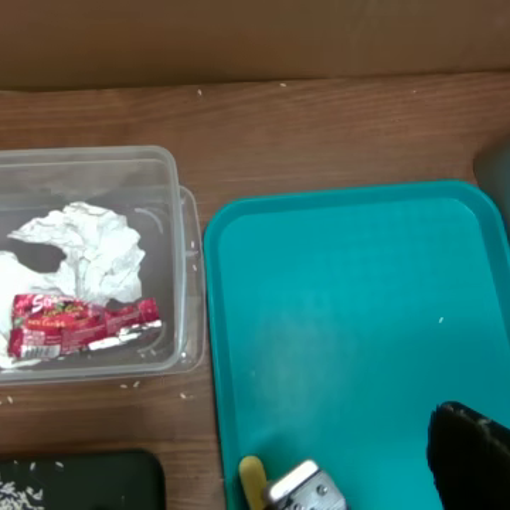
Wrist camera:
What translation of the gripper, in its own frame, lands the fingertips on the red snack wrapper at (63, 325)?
Shift 13.5 centimetres left, 16.7 centimetres down and 27.4 centimetres forward.
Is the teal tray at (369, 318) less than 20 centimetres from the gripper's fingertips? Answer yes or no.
no
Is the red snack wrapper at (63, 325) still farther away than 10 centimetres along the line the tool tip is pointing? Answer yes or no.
yes
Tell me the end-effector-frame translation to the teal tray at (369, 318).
Measured from the fingertips in gripper coordinates, the teal tray at (369, 318) lies 15.4 centimetres right, 18.2 centimetres down and 30.9 centimetres forward.
